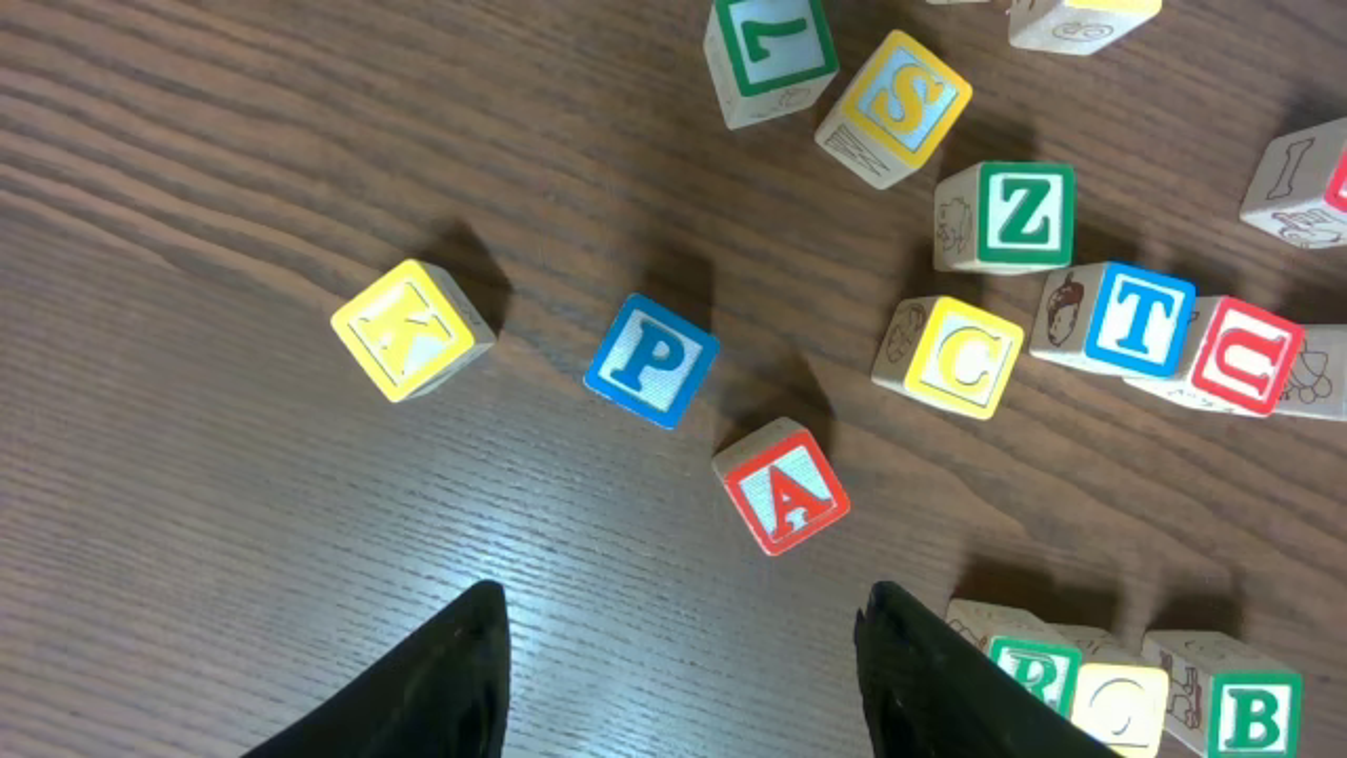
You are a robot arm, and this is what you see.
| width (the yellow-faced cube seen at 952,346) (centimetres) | 4 |
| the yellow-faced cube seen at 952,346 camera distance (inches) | 8 |
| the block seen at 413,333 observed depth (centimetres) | 19 |
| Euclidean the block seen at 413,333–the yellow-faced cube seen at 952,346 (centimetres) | 16 |
